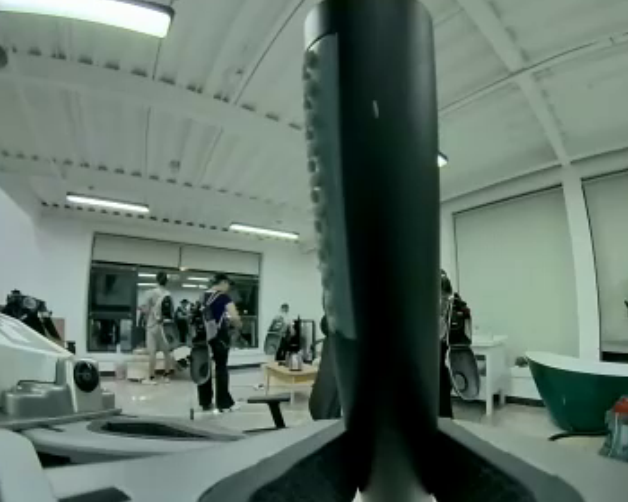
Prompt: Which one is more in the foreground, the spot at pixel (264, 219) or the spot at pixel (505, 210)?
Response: The spot at pixel (505, 210)

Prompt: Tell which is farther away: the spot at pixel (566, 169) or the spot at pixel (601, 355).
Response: The spot at pixel (566, 169)

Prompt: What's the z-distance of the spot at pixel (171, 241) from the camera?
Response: Roughly 5.54 m

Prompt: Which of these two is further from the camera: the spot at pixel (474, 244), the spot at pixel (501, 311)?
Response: The spot at pixel (474, 244)

